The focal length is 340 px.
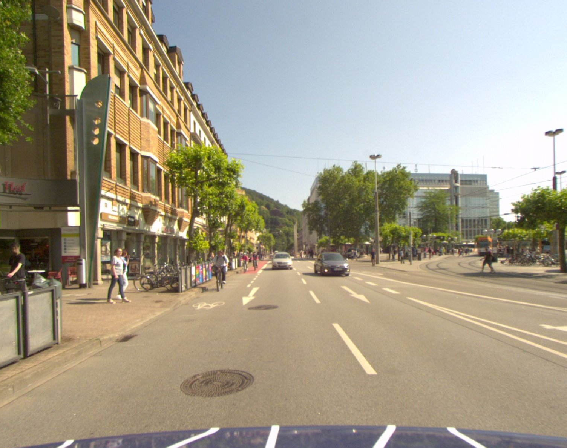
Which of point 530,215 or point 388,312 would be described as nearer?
point 388,312

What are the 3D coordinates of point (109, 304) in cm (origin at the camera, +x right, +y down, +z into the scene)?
(-518, 237, 985)

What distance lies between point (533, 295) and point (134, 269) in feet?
58.2

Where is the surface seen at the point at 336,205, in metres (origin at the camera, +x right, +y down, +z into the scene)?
(9.47, -3.26, 63.70)

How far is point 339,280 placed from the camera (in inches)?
716

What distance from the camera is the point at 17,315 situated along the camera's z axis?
4587mm

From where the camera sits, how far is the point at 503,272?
77.3 ft

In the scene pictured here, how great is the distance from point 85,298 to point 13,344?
8.15 meters

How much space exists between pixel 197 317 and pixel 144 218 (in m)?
13.7

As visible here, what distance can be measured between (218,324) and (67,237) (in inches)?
387

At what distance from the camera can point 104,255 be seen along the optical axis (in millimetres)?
16820

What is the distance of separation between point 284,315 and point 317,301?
219 cm

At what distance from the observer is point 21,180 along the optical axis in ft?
49.8

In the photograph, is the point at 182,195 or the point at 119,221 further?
the point at 182,195

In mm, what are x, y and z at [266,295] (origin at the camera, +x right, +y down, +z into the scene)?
(-694, 2751, 13037)

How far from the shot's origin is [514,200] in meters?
25.1

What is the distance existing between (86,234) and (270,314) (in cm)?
953

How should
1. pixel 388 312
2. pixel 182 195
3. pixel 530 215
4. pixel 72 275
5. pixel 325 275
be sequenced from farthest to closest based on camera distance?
pixel 182 195 > pixel 530 215 > pixel 325 275 > pixel 72 275 > pixel 388 312

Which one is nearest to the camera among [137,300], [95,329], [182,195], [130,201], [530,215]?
[95,329]

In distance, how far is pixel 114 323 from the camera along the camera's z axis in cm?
818

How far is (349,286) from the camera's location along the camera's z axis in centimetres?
1504

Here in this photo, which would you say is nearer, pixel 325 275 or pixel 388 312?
pixel 388 312

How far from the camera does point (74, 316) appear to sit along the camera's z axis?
8594 mm
